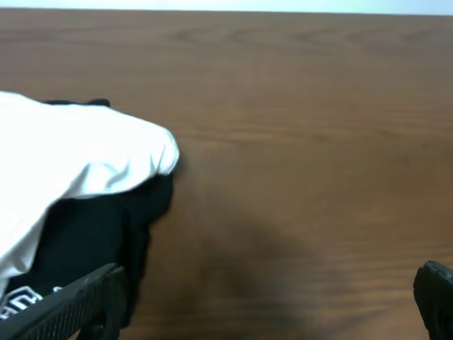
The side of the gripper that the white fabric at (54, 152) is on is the left.
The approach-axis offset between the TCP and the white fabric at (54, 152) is 4 in.
